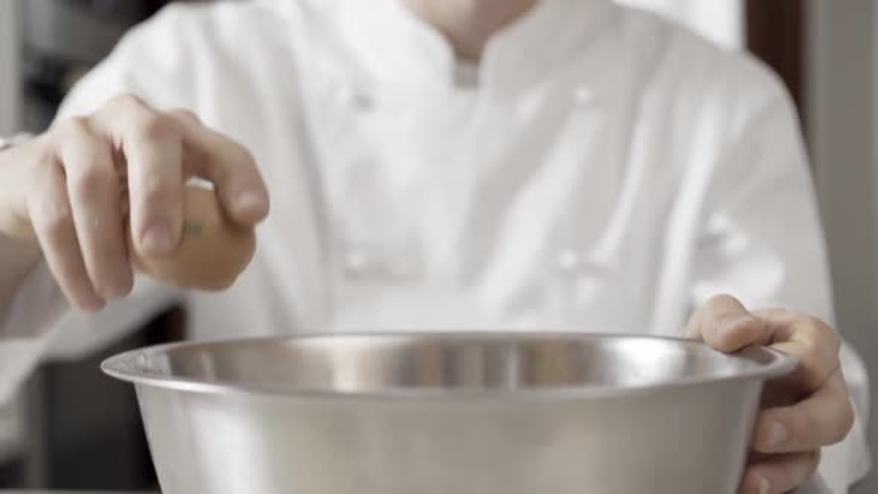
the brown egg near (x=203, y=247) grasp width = 47 mm
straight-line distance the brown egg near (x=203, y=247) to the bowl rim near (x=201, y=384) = 184 mm
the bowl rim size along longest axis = 249 mm
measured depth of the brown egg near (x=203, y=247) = 746 mm
